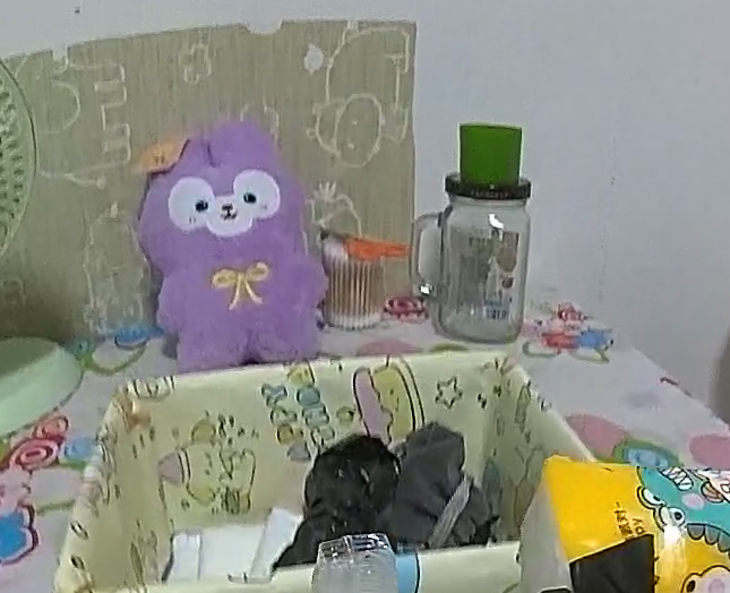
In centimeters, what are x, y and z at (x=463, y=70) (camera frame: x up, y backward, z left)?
(23.2, -67.4, -9.6)

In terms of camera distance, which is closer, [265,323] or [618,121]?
[265,323]

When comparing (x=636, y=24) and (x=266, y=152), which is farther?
(x=636, y=24)

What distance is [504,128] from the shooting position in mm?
571

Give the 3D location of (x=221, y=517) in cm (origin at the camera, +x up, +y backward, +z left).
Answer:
(-11.3, -34.2, 7.5)

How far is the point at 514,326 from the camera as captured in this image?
60.5 cm

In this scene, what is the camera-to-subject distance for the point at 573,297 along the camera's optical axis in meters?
0.78

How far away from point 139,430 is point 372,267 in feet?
1.12

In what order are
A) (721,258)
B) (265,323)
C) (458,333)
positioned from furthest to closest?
(721,258)
(458,333)
(265,323)

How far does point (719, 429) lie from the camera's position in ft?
1.56

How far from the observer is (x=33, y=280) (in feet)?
2.06

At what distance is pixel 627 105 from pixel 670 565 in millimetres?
709

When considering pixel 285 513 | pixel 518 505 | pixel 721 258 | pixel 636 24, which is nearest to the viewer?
pixel 518 505

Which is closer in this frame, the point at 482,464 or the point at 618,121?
the point at 482,464

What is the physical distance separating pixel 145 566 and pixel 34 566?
4.34 inches

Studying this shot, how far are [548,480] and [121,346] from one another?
563 millimetres

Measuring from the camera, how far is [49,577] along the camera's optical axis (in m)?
0.33

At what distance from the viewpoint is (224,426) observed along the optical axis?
0.33 metres

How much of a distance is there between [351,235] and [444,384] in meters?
0.32

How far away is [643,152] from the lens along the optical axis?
74.5cm

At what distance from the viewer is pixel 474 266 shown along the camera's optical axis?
59.0 centimetres

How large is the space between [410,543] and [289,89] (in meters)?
0.46

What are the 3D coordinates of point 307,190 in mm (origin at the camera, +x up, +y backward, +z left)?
(105, -675, 54)
